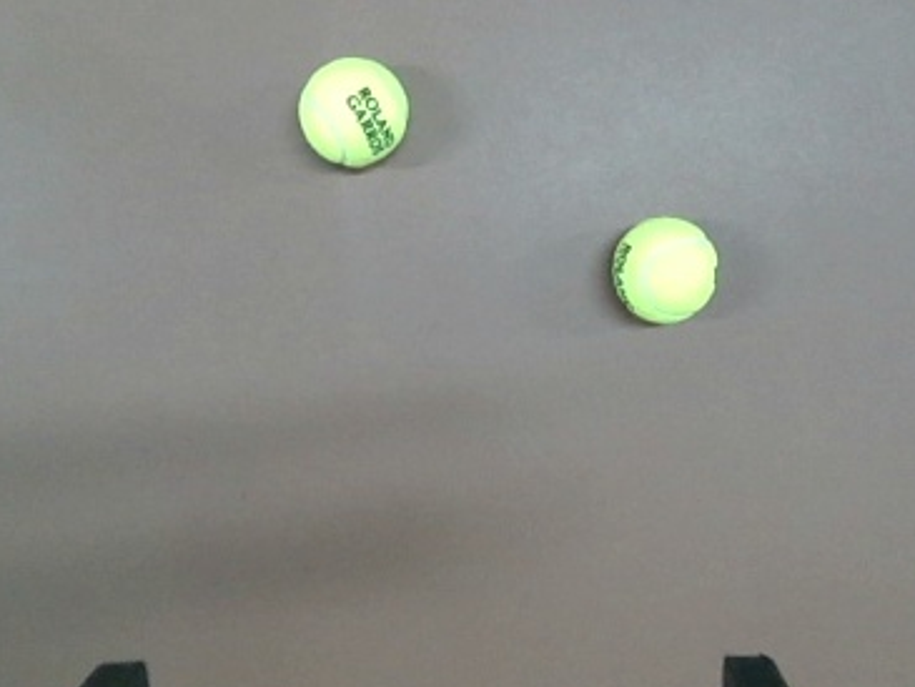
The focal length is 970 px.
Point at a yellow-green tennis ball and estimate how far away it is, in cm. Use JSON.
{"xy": [354, 99], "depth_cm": 59.5}
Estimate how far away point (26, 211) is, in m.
0.664
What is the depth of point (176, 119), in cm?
65.6
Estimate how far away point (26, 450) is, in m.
0.681
